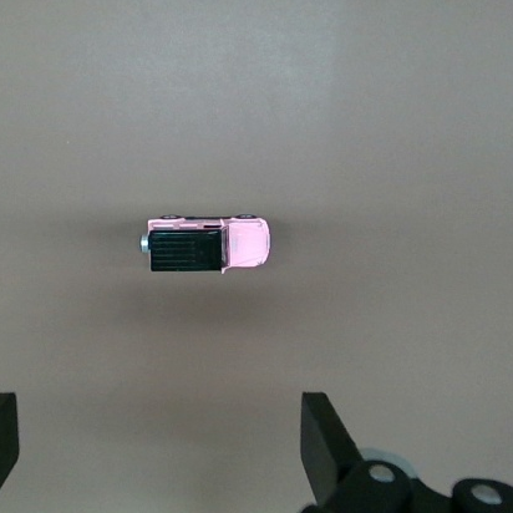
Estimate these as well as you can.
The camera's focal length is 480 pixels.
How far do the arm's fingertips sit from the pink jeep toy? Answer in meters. roughly 0.307 metres
